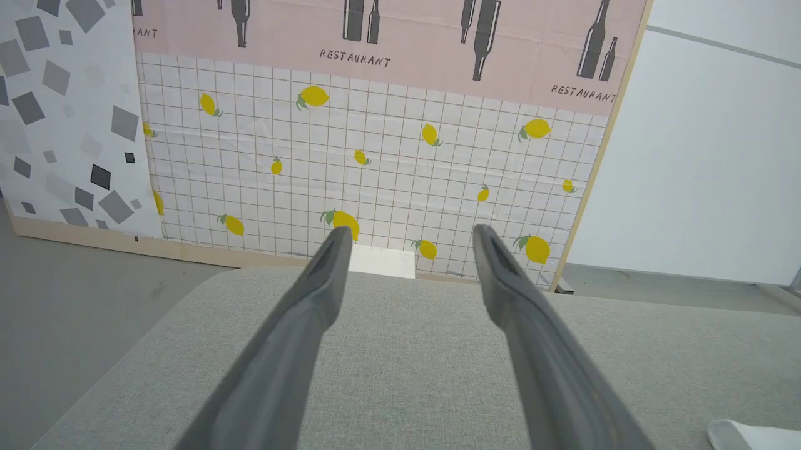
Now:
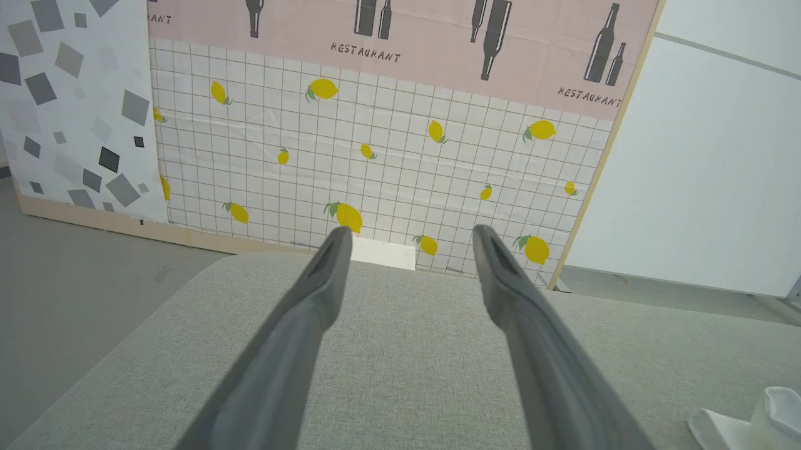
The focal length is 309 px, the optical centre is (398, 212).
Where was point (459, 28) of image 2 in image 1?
[448, 29]
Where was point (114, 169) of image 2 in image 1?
[106, 186]
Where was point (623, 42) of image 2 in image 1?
[615, 37]
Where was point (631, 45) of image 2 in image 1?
[622, 39]
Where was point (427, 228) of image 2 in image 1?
[426, 232]
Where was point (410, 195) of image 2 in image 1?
[406, 200]
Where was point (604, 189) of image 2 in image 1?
[602, 184]
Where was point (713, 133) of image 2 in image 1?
[709, 124]
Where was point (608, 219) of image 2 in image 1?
[608, 214]
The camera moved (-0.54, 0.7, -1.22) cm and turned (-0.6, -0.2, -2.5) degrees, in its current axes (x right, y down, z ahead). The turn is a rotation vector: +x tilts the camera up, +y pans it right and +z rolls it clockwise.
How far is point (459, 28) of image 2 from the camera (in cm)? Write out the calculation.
Match in image 1: (448, 29)
Lens distortion: small
Without the rotation = (448, 29) rotated by (0.6, 0.2, 2.5) degrees = (457, 27)
Disparity in x = 457 - 459 = -2 px, too small to triangulate
Depth ≈ 75.4 cm
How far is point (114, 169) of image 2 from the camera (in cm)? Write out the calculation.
Match in image 1: (106, 186)
Lens distortion: too large to triangulate
Depth ≈ 92.3 cm
